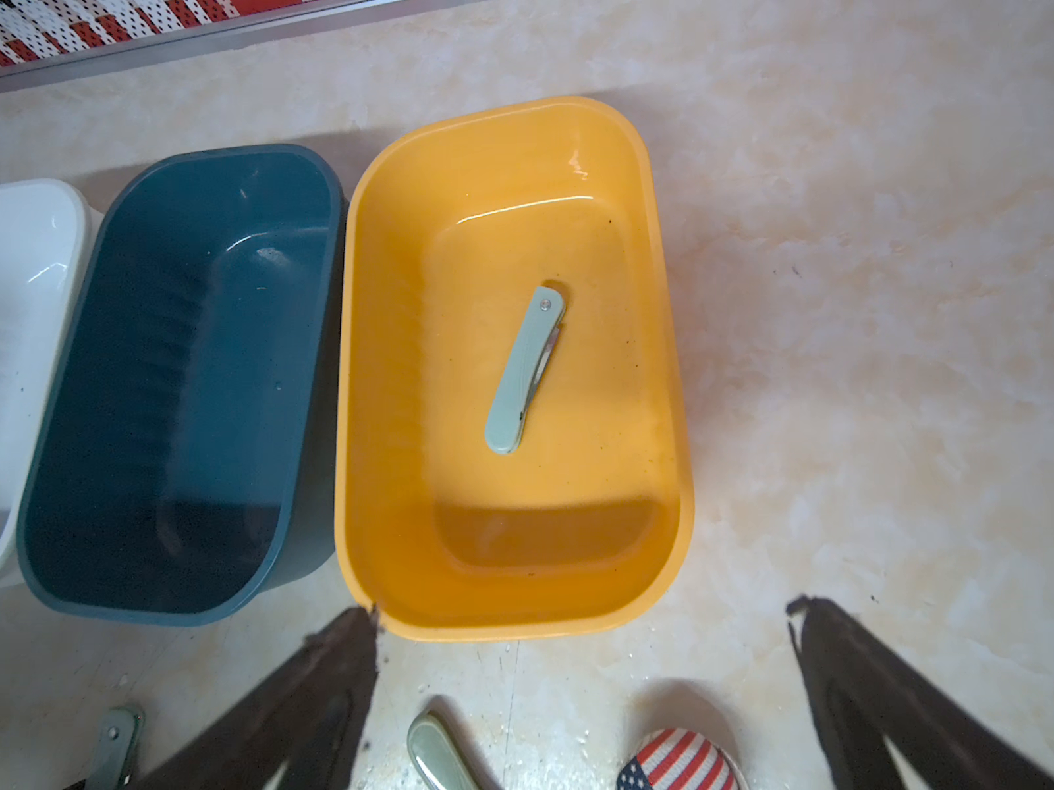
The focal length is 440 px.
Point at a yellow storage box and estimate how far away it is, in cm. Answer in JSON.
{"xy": [385, 343], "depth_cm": 25.6}
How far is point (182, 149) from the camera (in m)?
0.369
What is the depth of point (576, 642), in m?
0.242
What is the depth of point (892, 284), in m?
0.256
